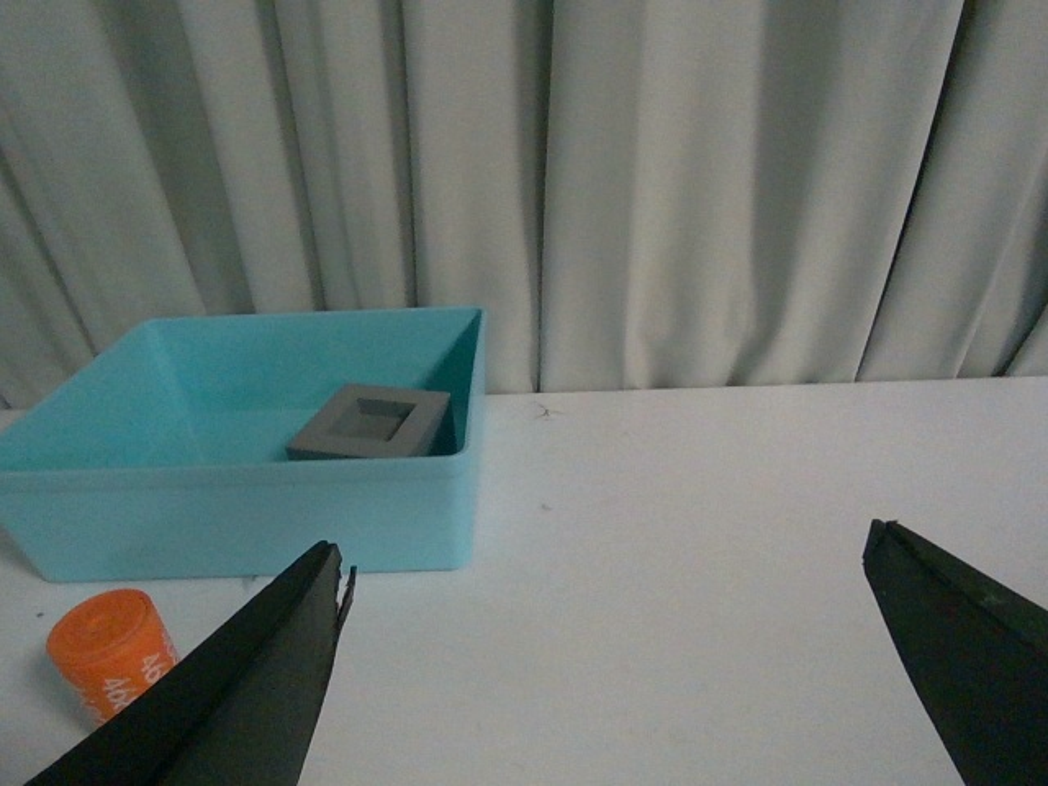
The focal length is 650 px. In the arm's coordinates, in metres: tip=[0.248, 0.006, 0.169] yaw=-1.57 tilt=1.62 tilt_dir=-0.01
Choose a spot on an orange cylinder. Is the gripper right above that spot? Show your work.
Orange cylinder: at (110, 647)
Spot straight below the gripper: below the image
Error right in the image ≈ -0.210 m
Error up in the image ≈ 0.138 m
Image right, in the arm's axes = (cos(yaw), sin(yaw)) = (cos(-1.57), sin(-1.57)) = (0.001, -1.000)
Image up, in the arm's axes = (-sin(yaw), cos(yaw)) = (1.000, 0.001)
Move = error right × image right + error up × image up = -0.210 × (0.001, -1.000) + 0.138 × (1.000, 0.001) = (0.138, 0.210) m
Goal = tip + move = (0.248, 0.006) + (0.138, 0.210) = (0.386, 0.216) m
Distance to move = √(0.138² + 0.210²) = 0.251 m
Lined up (within 0.02 m)? 0.251 ≥ 0.02, so no
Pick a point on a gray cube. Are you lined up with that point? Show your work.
Gray cube: at (365, 421)
Spot straight below the gripper: below the image
Error right in the image ≈ -0.132 m
Error up in the image ≈ 0.348 m
Image right, in the arm's axes = (cos(yaw), sin(yaw)) = (cos(-1.57), sin(-1.57)) = (0.001, -1.000)
Image up, in the arm's axes = (-sin(yaw), cos(yaw)) = (1.000, 0.001)
Move = error right × image right + error up × image up = -0.132 × (0.001, -1.000) + 0.348 × (1.000, 0.001) = (0.348, 0.132) m
Goal = tip + move = (0.248, 0.006) + (0.348, 0.132) = (0.596, 0.138) m
Distance to move = √(0.348² + 0.132²) = 0.372 m
Lined up (within 0.02 m)? 0.372 ≥ 0.02, so no
